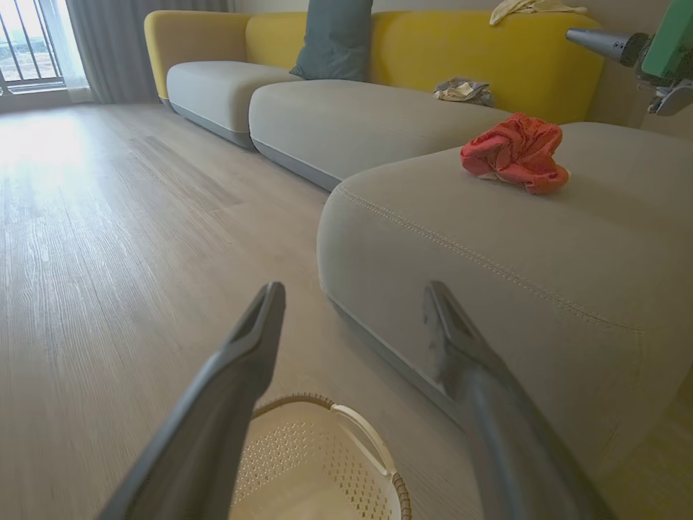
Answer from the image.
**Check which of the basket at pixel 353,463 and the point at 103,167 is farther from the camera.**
The point at 103,167.

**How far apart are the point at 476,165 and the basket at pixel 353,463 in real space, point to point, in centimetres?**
Around 47.7 cm.

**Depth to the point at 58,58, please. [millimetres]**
Around 2540 mm.

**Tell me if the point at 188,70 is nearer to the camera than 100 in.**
Yes.

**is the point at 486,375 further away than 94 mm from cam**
No.

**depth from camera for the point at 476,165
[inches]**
Around 22.2 in.

